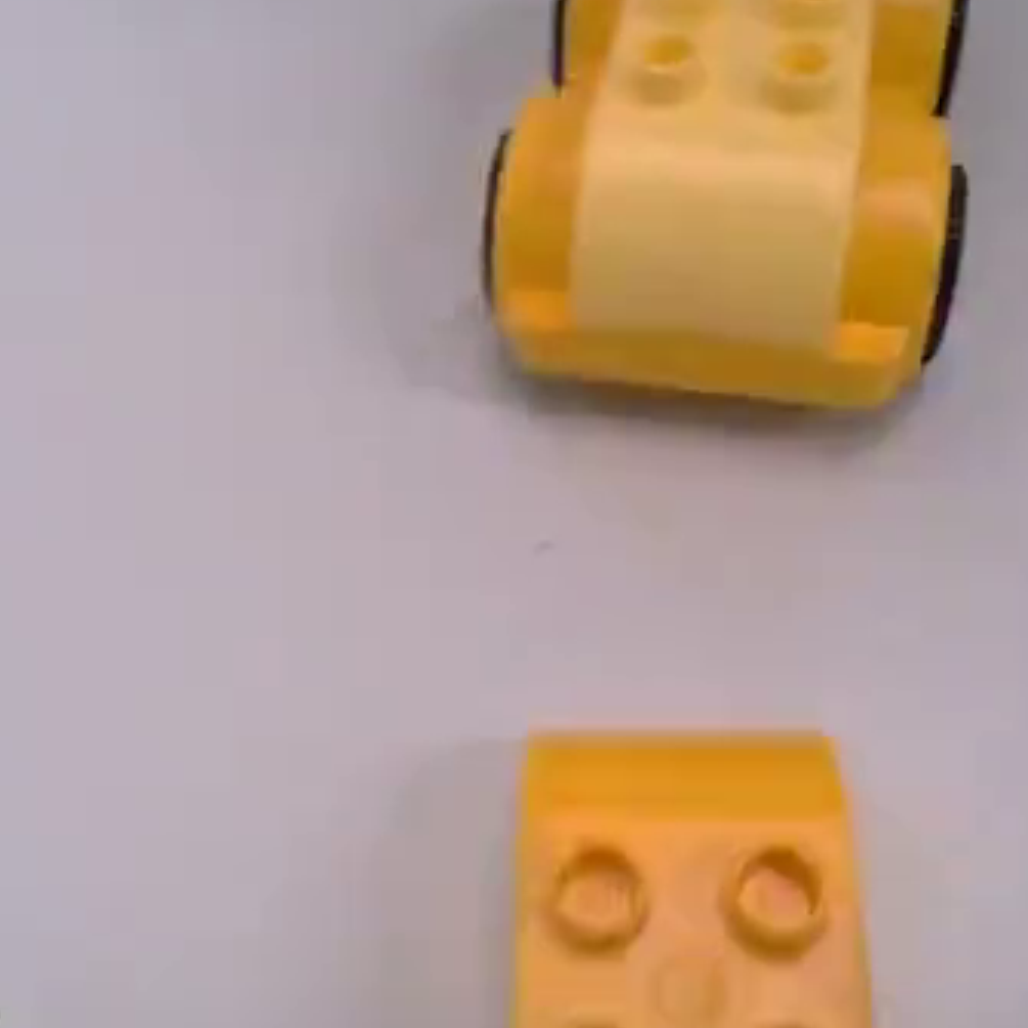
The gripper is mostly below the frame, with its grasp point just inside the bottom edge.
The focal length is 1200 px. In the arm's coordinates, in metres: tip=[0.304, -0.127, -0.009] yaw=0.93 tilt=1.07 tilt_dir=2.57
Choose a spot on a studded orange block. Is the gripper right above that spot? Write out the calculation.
Studded orange block: at (688, 983)
Going straight down, the gripper lands at: (570, 1009)
Offset right in the picture ≈ 0.010 m
Offset up in the picture ≈ 0.001 m
Picture right, in the arm's axes = (cos(yaw), sin(yaw)) = (cos(0.93), sin(0.93)) = (0.598, 0.802)
Picture up, in the arm's axes = (-sin(yaw), cos(yaw)) = (-0.802, 0.598)
Move = offset right × picture right + offset up × picture up = 0.010 × (0.598, 0.802) + 0.001 × (-0.802, 0.598) = (0.005, 0.009) m
Goal = tip + move = (0.304, -0.127) + (0.005, 0.009) = (0.309, -0.118) m
Length of the move = √(0.005² + 0.009²) = 0.010 m
Lined up (within 0.02 m)? 0.010 < 0.02, so yes
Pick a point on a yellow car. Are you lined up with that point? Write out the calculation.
Yellow car: at (728, 185)
Going straight down, the gripper lands at: (570, 1009)
Offset right in the picture ≈ 0.020 m
Offset up in the picture ≈ 0.086 m
Picture right, in the arm's axes = (cos(yaw), sin(yaw)) = (cos(0.93), sin(0.93)) = (0.598, 0.802)
Picture up, in the arm's axes = (-sin(yaw), cos(yaw)) = (-0.802, 0.598)
Move = offset right × picture right + offset up × picture up = 0.020 × (0.598, 0.802) + 0.086 × (-0.802, 0.598) = (-0.057, 0.067) m
Goal = tip + move = (0.304, -0.127) + (-0.057, 0.067) = (0.247, -0.060) m
Length of the move = √((-0.057)² + 0.067²) = 0.088 m
Lined up (within 0.02 m)? 0.088 ≥ 0.02, so no
